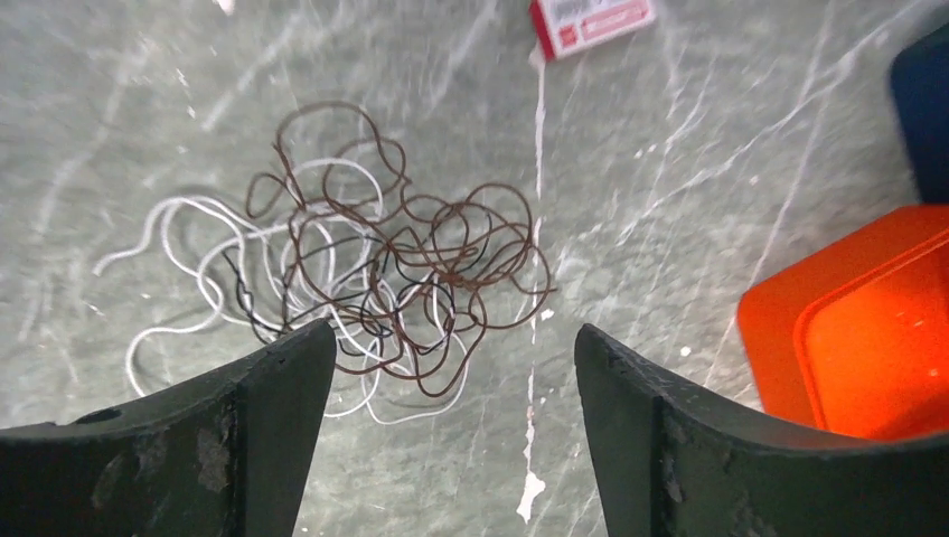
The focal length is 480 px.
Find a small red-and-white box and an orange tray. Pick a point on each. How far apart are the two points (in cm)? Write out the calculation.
Small red-and-white box: pixel (578, 22), depth ≈ 28.1 cm
Orange tray: pixel (845, 318), depth ≈ 37.3 cm
Difference across the image ≈ 29.3 cm
Depth difference = 37.3 - 28.1 = 9.2 cm
Distance = √(difference across the image² + depth difference²) = √(29.3² + 9.2²) = 30.7 cm
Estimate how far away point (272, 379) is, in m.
0.102
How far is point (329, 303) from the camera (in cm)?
28.9
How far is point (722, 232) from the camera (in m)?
0.340
